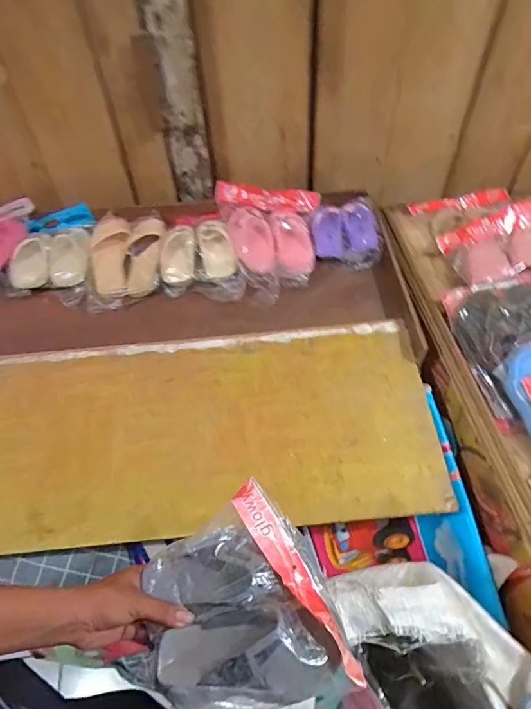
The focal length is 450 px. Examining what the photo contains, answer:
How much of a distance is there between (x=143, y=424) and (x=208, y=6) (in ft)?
2.733

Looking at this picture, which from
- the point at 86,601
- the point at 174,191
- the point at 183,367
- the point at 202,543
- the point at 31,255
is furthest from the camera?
the point at 174,191

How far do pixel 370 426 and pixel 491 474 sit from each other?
8.59 inches

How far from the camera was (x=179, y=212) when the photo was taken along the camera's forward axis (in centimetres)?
112.5

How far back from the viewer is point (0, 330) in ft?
3.245

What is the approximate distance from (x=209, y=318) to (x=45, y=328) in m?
0.357

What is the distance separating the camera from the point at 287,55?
104.1 centimetres

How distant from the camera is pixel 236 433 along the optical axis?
80.9 cm

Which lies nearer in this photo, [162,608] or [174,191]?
[162,608]

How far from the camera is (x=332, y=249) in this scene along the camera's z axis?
1.084 m

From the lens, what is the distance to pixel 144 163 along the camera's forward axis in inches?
43.92

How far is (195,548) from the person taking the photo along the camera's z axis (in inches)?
20.30

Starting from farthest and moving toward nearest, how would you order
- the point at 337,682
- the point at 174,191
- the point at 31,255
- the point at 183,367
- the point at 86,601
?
the point at 174,191 → the point at 31,255 → the point at 183,367 → the point at 337,682 → the point at 86,601

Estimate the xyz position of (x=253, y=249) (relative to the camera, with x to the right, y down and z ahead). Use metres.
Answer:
(-0.027, -0.235, 1.016)

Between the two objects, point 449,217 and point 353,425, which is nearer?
point 353,425

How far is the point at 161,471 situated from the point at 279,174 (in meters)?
0.833

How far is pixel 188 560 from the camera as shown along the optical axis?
518mm

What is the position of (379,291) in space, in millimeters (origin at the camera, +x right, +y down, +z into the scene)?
(261, -143, 1034)

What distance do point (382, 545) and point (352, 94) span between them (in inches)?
39.69

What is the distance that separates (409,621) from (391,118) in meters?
1.082

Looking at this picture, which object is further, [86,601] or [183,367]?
[183,367]

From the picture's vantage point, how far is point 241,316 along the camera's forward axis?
100.8 centimetres

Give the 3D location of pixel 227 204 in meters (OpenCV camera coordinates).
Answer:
(-0.093, -0.371, 1.124)
